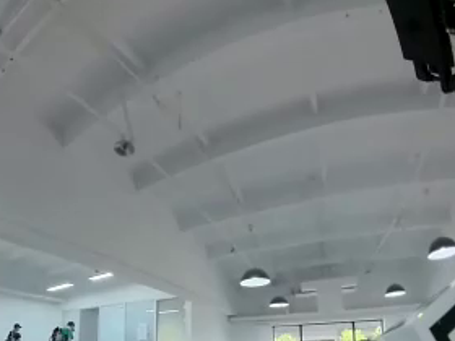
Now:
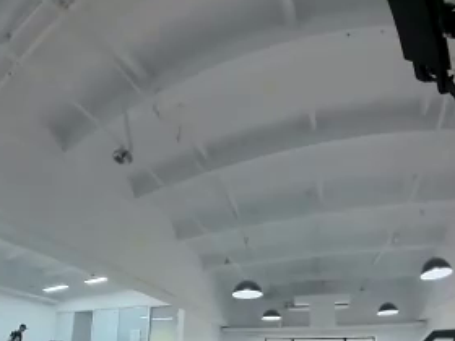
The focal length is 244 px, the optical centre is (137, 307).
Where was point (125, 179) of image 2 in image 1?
[127, 171]
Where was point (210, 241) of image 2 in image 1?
[214, 230]
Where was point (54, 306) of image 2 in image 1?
[59, 305]
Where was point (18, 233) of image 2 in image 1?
[20, 232]
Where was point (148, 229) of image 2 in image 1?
[151, 222]
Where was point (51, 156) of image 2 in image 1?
[49, 152]
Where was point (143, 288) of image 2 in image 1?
[149, 281]
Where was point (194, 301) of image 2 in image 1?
[200, 291]
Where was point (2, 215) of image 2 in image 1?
[3, 215]
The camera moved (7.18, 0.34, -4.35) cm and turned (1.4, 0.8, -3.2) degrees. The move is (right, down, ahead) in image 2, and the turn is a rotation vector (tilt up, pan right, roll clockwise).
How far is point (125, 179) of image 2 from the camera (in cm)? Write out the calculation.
Match in image 1: (127, 171)
Lens distortion: too large to triangulate
Depth by eye ≈ 352.9 cm
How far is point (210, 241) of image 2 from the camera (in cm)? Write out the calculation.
Match in image 1: (214, 230)
Lens distortion: small
Corrected for the turn = (214, 230) rotated by (-1.4, -0.8, 3.2) degrees = (214, 241)
Shift in x = 214 − 210 = 4 px, too small to triangulate
Depth by eye ≈ 492.2 cm
